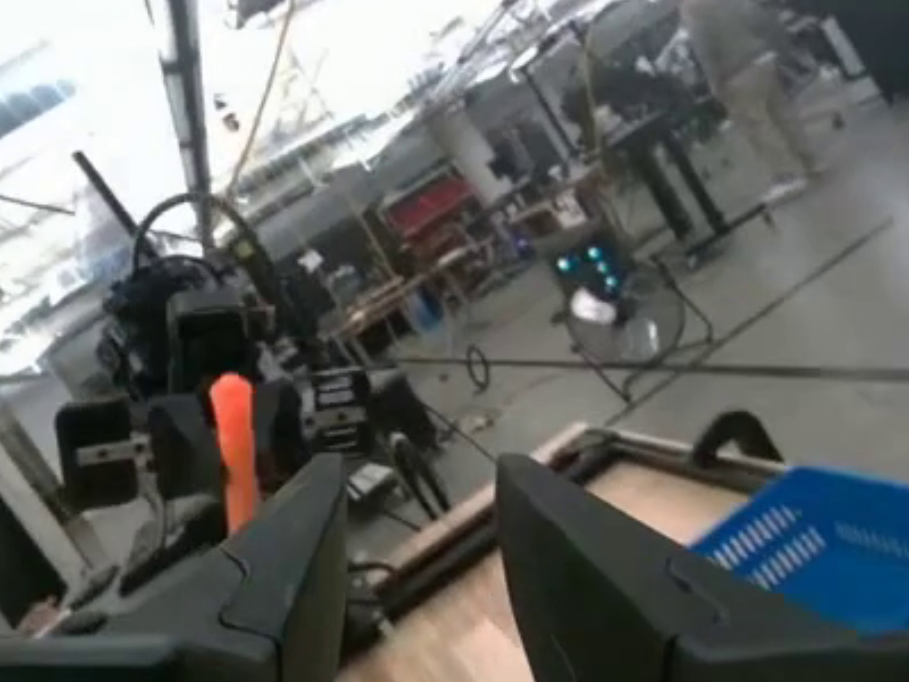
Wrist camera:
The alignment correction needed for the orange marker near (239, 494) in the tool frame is 6.6 cm to the left and 14.2 cm down.
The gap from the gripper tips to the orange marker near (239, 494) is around 27.5 cm.
